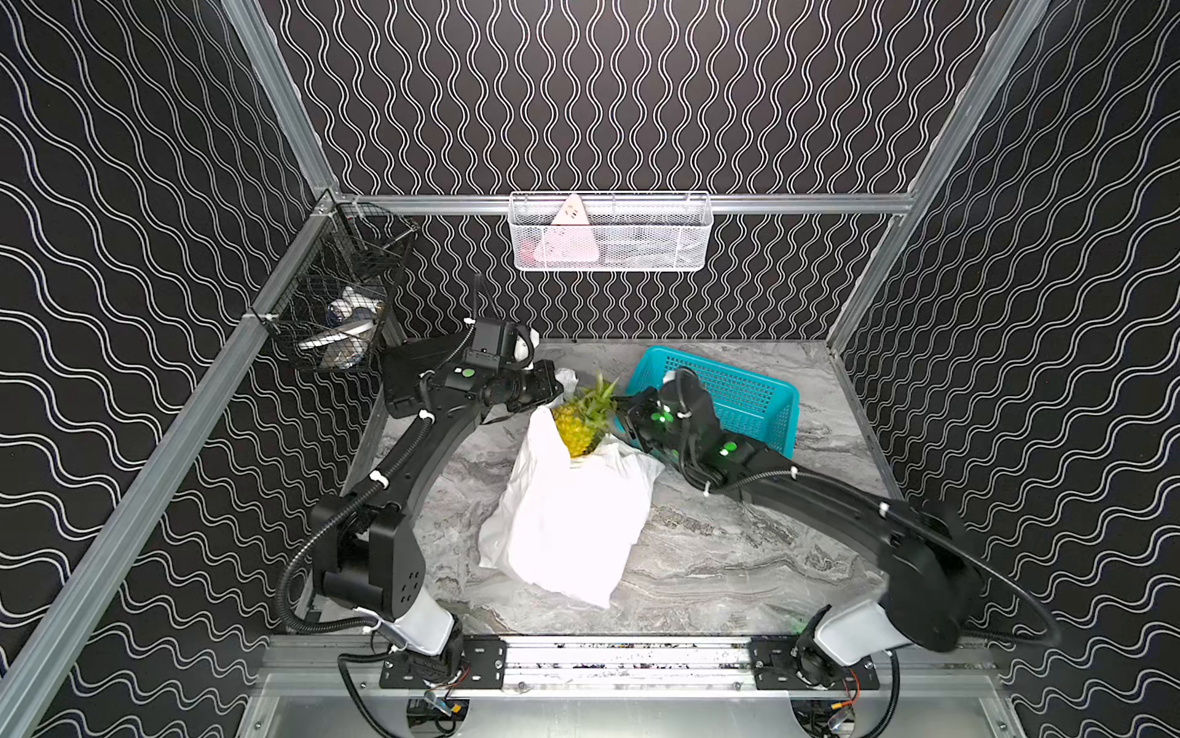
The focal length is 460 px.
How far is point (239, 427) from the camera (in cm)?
70.6
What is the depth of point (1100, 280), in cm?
58.9
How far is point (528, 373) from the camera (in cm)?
73.7
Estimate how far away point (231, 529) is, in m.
0.70
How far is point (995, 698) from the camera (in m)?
0.73
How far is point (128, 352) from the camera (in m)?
1.12
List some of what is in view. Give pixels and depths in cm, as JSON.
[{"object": "pink triangular card", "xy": [569, 236], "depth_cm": 91.2}, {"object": "black wire mesh basket", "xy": [330, 309], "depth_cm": 85.8}, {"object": "aluminium base rail", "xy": [557, 665], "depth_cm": 77.3}]
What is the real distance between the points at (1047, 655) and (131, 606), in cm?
121.5
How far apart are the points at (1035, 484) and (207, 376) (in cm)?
120.5
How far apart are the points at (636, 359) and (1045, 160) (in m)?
0.79
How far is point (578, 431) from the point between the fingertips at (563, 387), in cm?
9.2
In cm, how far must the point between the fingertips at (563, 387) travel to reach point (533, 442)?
13.1
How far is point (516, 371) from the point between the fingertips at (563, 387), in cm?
14.1
